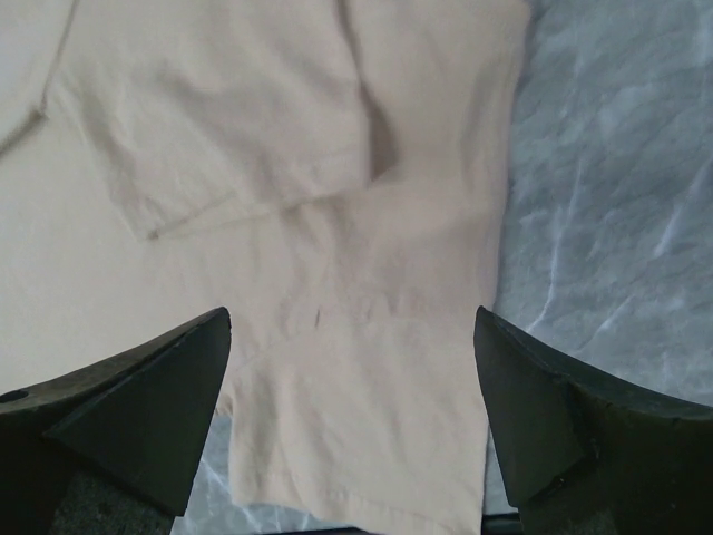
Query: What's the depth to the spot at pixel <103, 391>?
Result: 79 mm.
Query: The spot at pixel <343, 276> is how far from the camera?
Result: 252 mm.
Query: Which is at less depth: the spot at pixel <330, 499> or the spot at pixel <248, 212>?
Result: The spot at pixel <248, 212>.
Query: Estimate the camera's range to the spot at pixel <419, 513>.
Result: 288 mm.
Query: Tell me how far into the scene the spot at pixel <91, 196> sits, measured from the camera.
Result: 285 mm.
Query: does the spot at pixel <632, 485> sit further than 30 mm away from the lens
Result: Yep.
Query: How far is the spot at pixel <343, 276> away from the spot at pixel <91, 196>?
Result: 179 mm.
